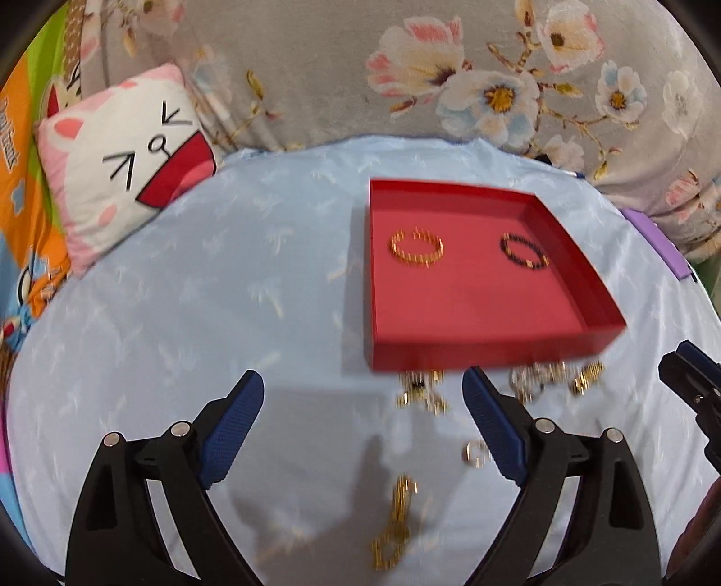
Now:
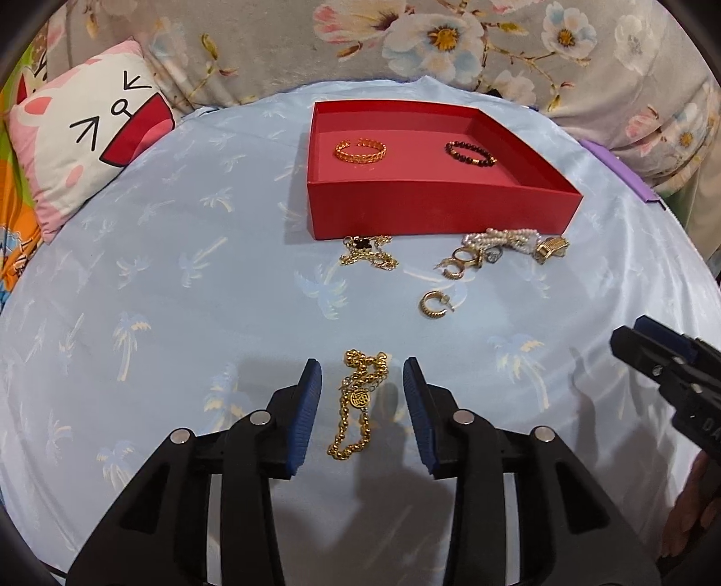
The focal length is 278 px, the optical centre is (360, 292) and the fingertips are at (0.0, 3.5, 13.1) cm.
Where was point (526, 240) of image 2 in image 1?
[566, 374]
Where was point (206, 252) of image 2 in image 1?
[256, 364]
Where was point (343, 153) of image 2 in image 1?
[399, 250]
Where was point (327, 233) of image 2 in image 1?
[384, 367]
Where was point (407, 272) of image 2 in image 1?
[455, 418]
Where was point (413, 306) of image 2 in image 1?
[457, 453]
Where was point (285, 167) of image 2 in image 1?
[337, 261]
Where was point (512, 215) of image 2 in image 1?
[558, 345]
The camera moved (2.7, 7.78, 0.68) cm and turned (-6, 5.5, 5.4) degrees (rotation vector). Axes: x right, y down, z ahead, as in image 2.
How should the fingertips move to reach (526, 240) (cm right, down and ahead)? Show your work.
Same point in image 1: (566, 374)
Lens distortion: too large to triangulate
Depth ≈ 19.7 cm
Right of the camera ≈ 13.7 cm
Down from the camera ≈ -4.3 cm
From the fingertips = (right, down, depth) − fingertips = (13.7, -4.3, 19.7) − (0.0, 3.5, 13.1) = (13.7, -7.8, 6.6) cm
Between the fingers? no
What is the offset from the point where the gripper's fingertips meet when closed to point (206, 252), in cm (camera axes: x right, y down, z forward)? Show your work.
Same point in image 1: (256, 364)
Lens distortion: too large to triangulate
Depth ≈ 19.5 cm
Right of the camera ≈ -12.3 cm
Down from the camera ≈ -3.2 cm
From the fingertips = (right, down, depth) − fingertips = (-12.3, -3.2, 19.5) − (0.0, 3.5, 13.1) = (-12.3, -6.7, 6.4) cm
Between the fingers? no
